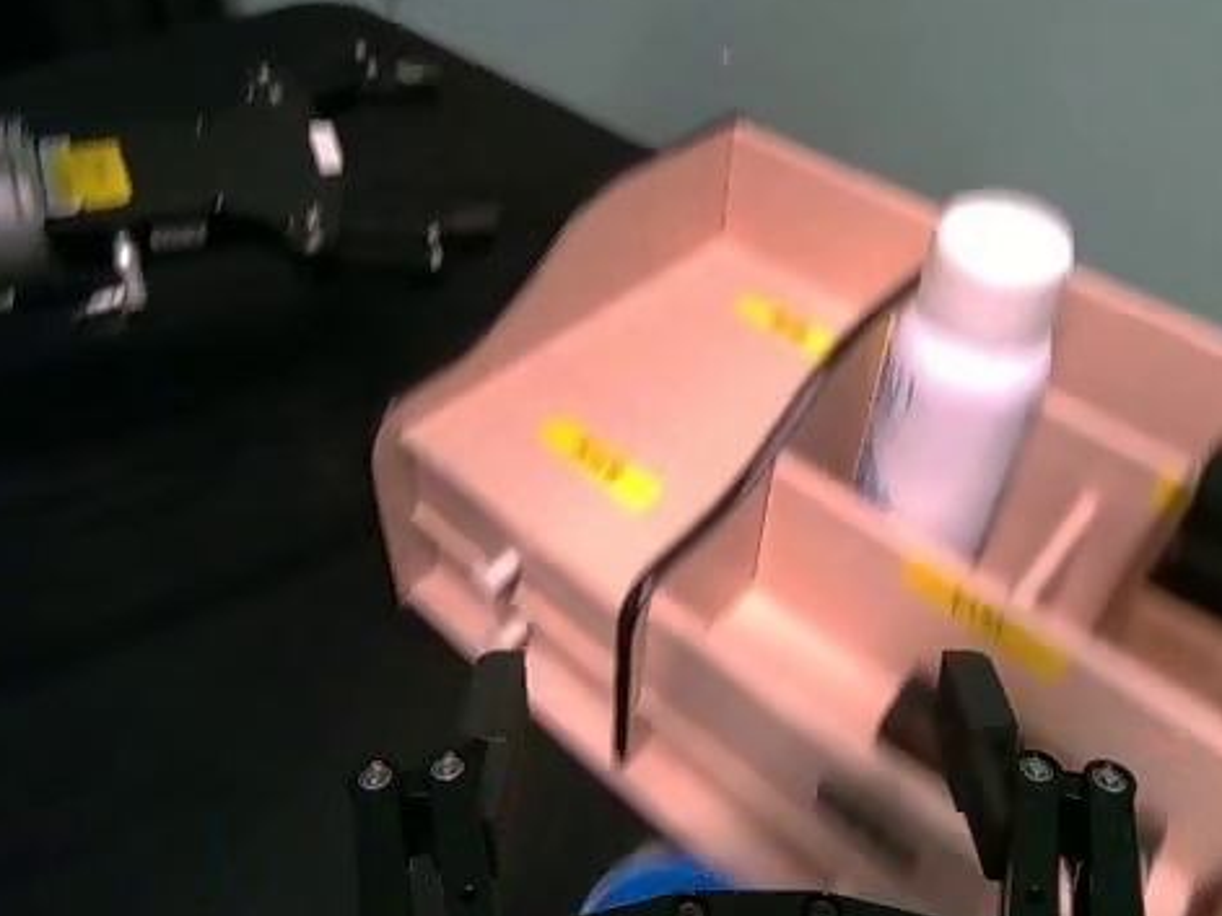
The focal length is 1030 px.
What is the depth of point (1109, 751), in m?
0.271
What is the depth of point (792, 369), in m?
0.380
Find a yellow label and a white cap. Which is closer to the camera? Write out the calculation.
Yellow label: pixel (631, 486), depth ≈ 32.9 cm
White cap: pixel (1000, 258), depth ≈ 25.1 cm
Depths: 25.1 < 32.9
Closer to the camera: white cap
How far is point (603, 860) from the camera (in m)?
0.317
